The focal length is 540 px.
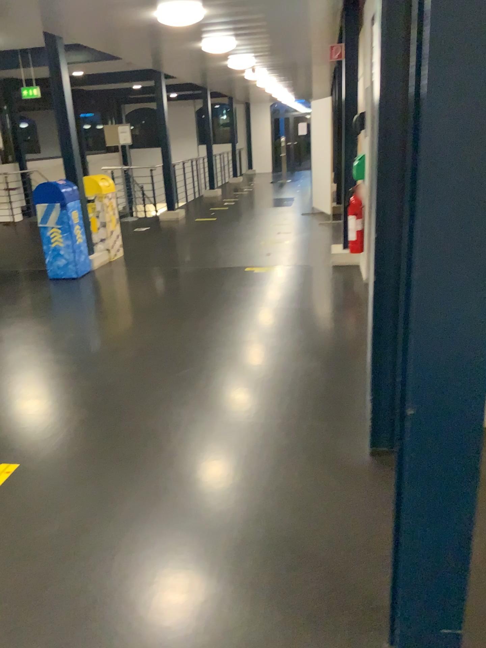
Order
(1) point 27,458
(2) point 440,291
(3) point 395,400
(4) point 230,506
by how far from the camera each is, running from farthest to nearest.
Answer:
(1) point 27,458 → (3) point 395,400 → (4) point 230,506 → (2) point 440,291

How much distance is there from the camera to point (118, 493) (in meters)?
2.31

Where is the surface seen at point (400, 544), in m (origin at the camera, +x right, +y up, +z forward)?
(0.39, -0.56, 1.32)

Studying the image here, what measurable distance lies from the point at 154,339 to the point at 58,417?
1210 millimetres

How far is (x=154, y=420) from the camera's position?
2902mm

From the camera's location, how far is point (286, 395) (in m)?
3.10

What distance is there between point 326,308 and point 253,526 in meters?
2.68

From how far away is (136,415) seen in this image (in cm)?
296

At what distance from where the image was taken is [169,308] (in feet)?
15.4

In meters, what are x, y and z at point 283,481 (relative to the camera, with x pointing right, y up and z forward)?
(0.18, -0.71, 2.34)

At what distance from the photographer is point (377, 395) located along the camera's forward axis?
2389 millimetres

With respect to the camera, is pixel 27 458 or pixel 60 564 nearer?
pixel 60 564

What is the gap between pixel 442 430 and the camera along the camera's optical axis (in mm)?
1188

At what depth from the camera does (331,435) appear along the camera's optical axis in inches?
105

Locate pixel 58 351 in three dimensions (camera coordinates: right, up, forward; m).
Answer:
(-1.33, -0.25, 3.90)

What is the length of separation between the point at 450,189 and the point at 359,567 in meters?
1.38

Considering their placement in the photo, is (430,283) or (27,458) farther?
(27,458)

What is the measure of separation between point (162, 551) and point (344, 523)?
0.69 m

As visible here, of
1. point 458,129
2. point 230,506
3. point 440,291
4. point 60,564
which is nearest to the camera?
point 458,129

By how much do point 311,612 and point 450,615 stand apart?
482 mm

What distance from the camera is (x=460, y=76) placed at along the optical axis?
963 mm

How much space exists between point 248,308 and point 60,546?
284 cm

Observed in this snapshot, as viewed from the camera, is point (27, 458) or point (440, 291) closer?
point (440, 291)
